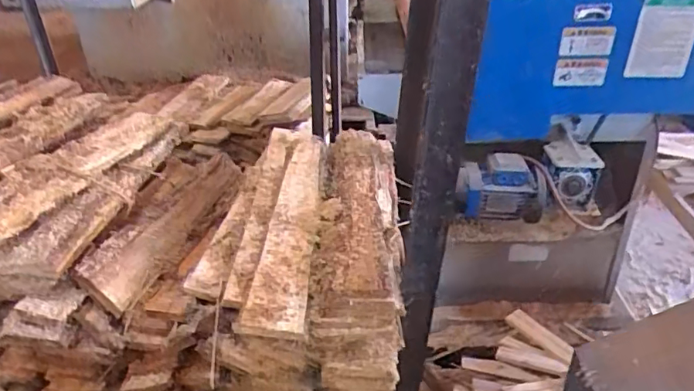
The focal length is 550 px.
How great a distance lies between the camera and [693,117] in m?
1.364

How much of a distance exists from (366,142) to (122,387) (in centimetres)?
60.4

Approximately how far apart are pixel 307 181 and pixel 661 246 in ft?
6.253

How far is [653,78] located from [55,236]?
4.221ft

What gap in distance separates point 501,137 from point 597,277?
62.1 centimetres

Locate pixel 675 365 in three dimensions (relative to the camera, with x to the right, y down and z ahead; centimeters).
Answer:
(35.3, 18.2, 58.5)

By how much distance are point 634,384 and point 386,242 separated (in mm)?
349

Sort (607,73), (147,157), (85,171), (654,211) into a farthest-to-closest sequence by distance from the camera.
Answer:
1. (654,211)
2. (607,73)
3. (147,157)
4. (85,171)

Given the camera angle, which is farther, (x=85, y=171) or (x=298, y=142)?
(x=298, y=142)

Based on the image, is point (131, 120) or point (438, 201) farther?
point (131, 120)

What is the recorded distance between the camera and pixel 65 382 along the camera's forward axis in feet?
2.518

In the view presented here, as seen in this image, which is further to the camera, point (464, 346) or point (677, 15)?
point (464, 346)

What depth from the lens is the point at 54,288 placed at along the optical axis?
708 millimetres

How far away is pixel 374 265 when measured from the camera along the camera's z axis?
713 mm

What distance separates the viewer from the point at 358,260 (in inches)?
28.58

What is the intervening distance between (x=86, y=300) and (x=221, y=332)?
0.593 feet

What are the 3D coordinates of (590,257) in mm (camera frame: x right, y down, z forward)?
(750, 191, 1680)

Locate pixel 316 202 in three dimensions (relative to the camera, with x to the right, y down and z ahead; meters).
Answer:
(-0.050, 0.011, 0.899)

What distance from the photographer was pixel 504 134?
141.0cm

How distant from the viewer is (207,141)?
257.6 centimetres

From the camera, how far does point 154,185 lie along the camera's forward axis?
3.216 ft

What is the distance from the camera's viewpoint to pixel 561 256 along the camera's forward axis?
5.620 feet

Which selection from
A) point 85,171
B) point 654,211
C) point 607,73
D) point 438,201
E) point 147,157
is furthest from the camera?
point 654,211
